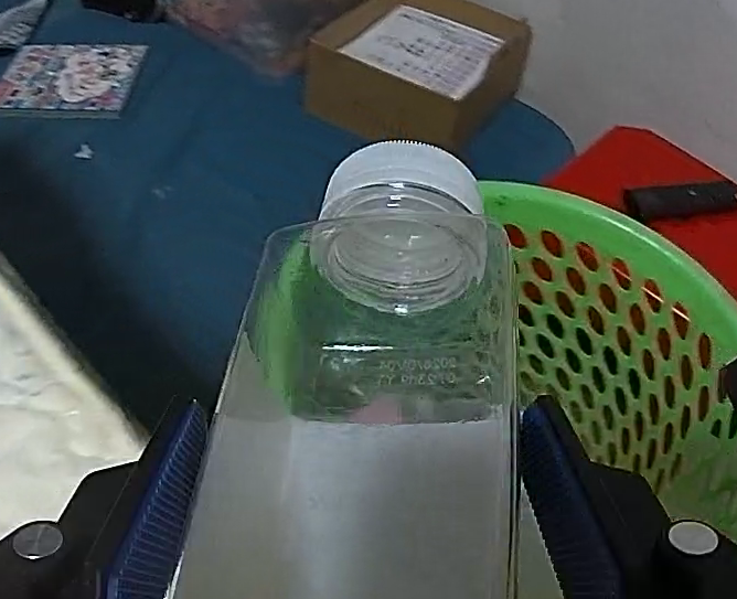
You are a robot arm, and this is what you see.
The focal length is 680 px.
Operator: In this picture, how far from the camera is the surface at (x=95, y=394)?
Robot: 22.9 cm
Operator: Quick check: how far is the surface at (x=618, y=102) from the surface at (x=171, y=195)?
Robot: 59.7 cm
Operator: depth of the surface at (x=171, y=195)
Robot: 73.0 cm
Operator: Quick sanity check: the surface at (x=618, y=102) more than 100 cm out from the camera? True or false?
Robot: False
